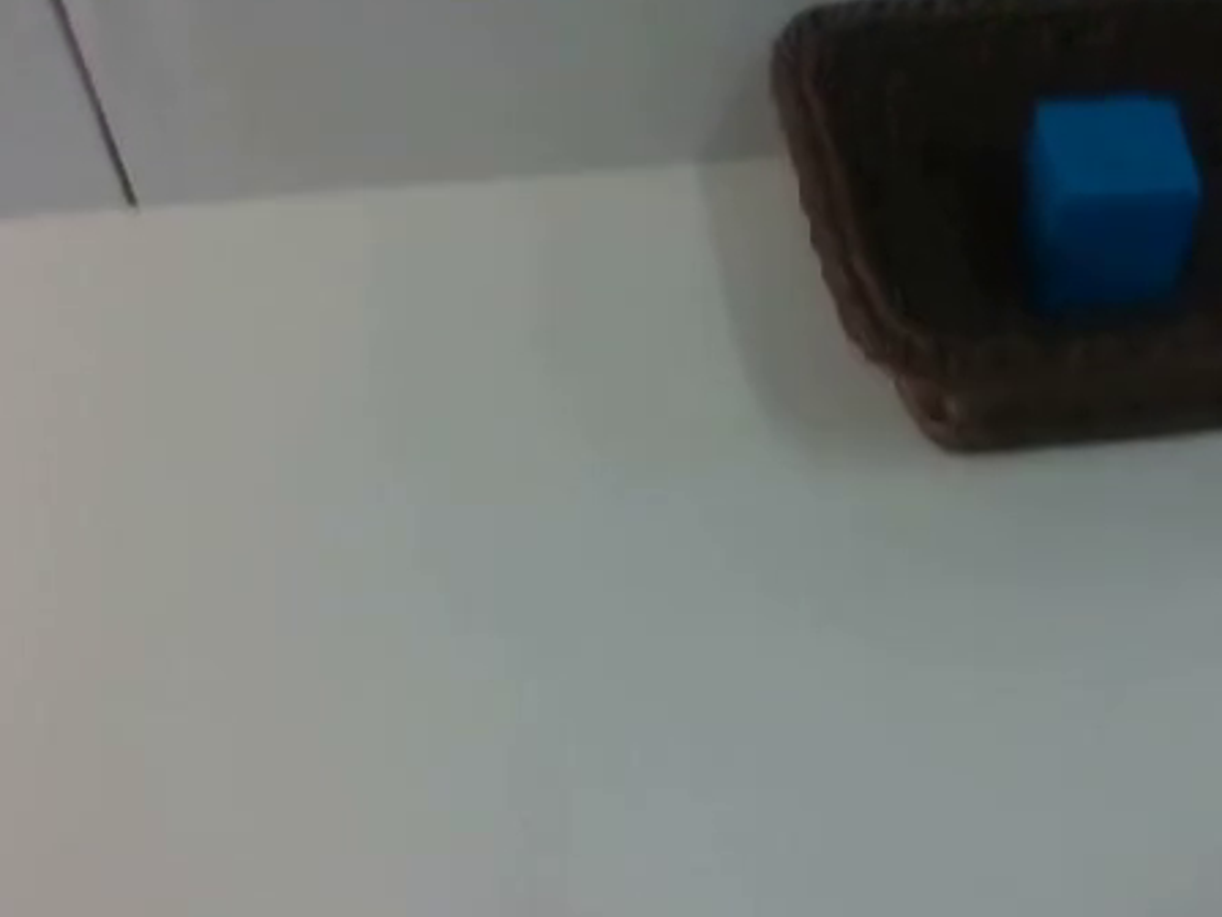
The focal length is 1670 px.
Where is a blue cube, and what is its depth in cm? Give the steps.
Position in the image: (1114, 200)
Edge pixels: (1112, 96), (1112, 312)
Size in the image = 312 - 96 = 216 px
Actual size ~ 7.3 cm
Depth = focal length * actual size / size in the image = 1670 * 7.3 / 216 = 56.4 cm
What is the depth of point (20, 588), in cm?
53.5
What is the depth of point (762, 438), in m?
0.585
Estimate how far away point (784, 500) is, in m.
0.569
